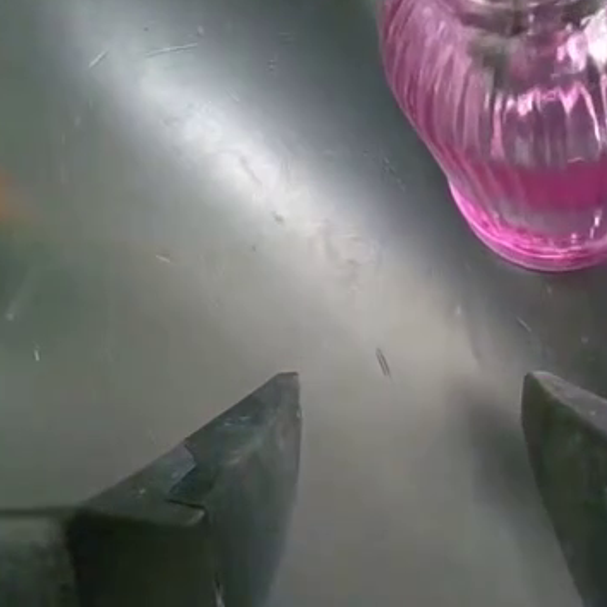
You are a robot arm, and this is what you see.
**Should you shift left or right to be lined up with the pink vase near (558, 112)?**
Right, no doubt.

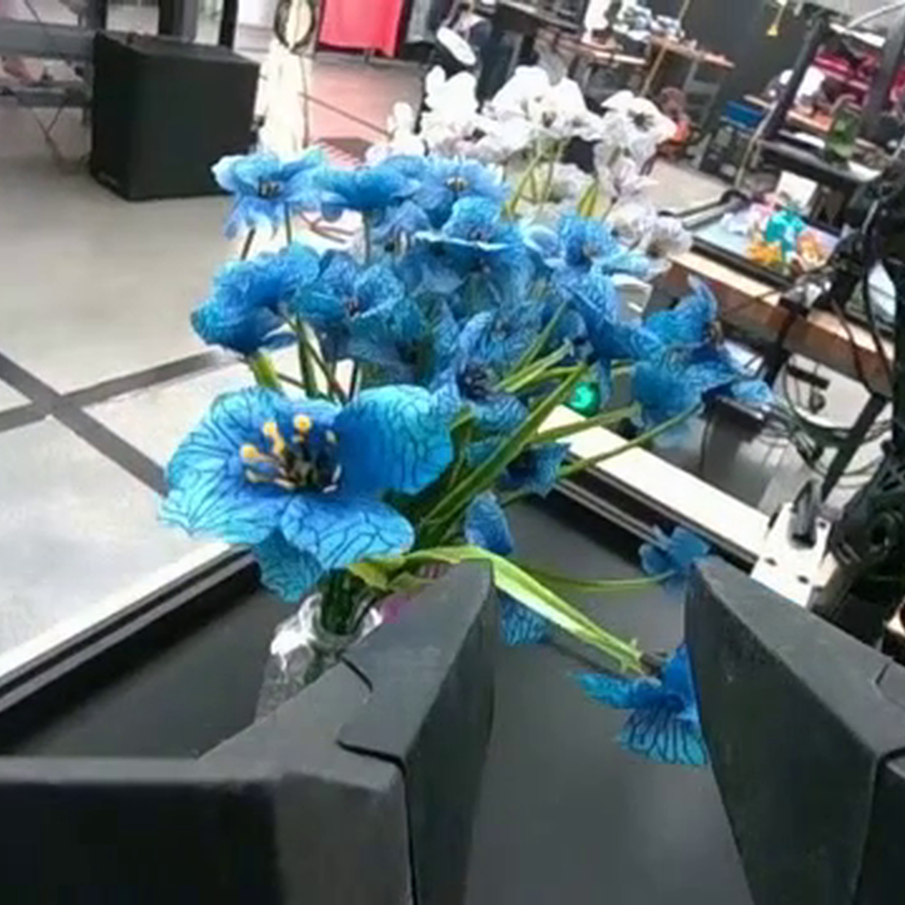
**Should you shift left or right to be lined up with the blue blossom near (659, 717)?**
Right, no doubt.

